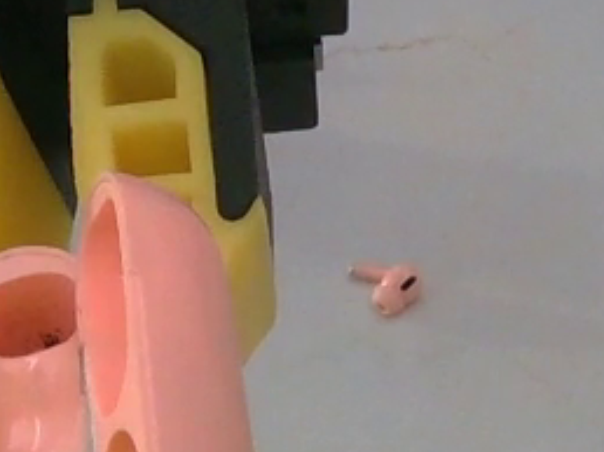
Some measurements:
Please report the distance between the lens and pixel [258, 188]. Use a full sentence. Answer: In this image, the depth of pixel [258, 188] is roughly 13.0 centimetres.
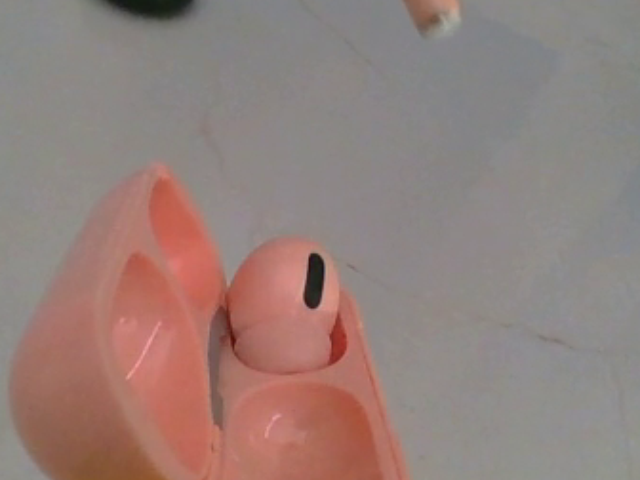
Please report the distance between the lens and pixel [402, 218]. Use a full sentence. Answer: In this image, the depth of pixel [402, 218] is roughly 28.1 centimetres.
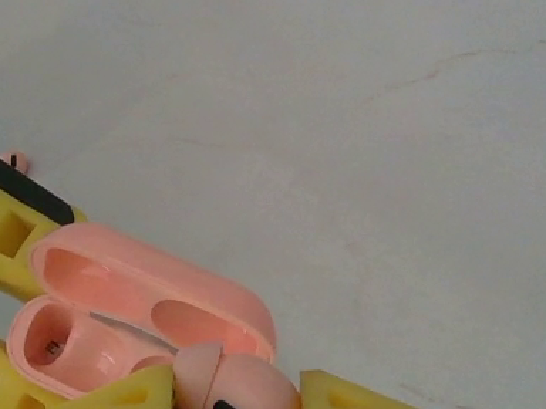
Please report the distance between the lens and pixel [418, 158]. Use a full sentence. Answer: In this image, the depth of pixel [418, 158] is roughly 26.6 centimetres.
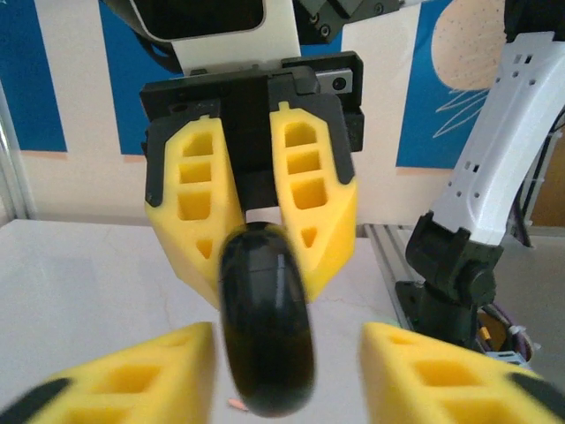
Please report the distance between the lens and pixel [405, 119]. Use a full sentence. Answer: In this image, the depth of pixel [405, 119] is roughly 62.7 centimetres.
